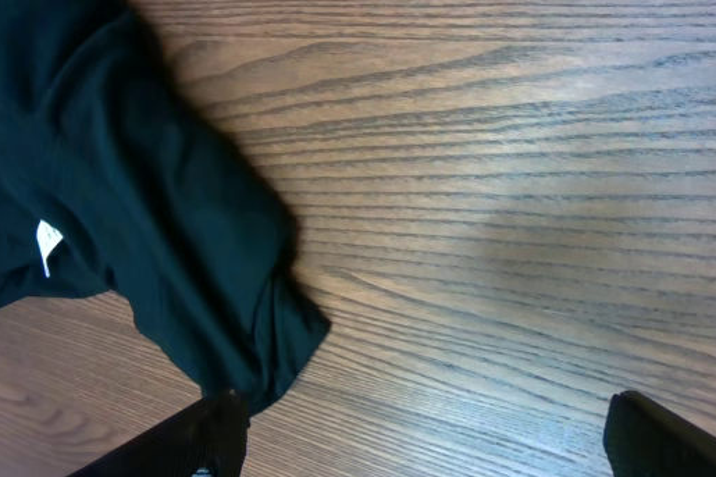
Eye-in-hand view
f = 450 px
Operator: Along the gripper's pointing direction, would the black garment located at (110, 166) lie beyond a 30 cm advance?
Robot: No.
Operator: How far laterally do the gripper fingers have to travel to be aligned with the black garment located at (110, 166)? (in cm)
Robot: Left: 17.2 cm.
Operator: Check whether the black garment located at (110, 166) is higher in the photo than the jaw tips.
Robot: Yes.
